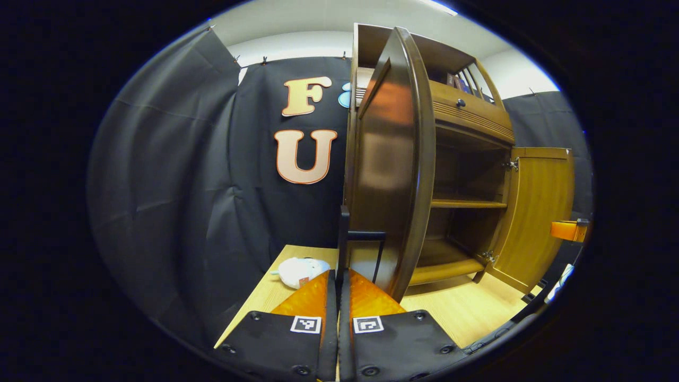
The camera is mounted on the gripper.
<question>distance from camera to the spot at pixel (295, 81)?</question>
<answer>The camera is separated from the spot at pixel (295, 81) by 80.6 centimeters.</answer>
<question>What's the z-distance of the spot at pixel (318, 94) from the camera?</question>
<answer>The range from the camera to the spot at pixel (318, 94) is 81.3 centimeters.</answer>
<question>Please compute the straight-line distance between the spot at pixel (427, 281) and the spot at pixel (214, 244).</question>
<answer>The distance of the spot at pixel (427, 281) from the spot at pixel (214, 244) is about 98.2 centimeters.</answer>
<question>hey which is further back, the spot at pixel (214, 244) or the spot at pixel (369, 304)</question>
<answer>Of the spot at pixel (214, 244) and the spot at pixel (369, 304), the one sitting further away is the spot at pixel (214, 244).</answer>
